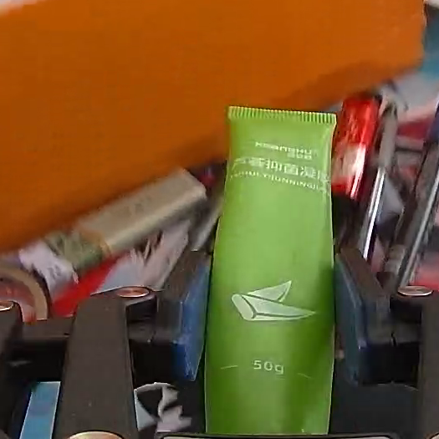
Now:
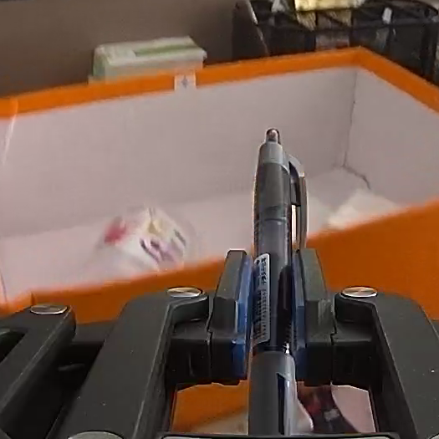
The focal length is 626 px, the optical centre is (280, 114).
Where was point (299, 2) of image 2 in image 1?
out of view
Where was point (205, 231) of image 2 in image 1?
hidden
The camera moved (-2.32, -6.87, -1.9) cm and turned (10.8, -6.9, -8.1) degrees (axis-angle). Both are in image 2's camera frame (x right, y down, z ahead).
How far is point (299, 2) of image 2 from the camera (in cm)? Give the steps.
Same point in image 1: out of view, so can't triangulate
Estimated depth ≈ 61.8 cm
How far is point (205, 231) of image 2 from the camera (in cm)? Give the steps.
Same point in image 1: hidden, so can't triangulate
Estimated depth ≈ 42.5 cm
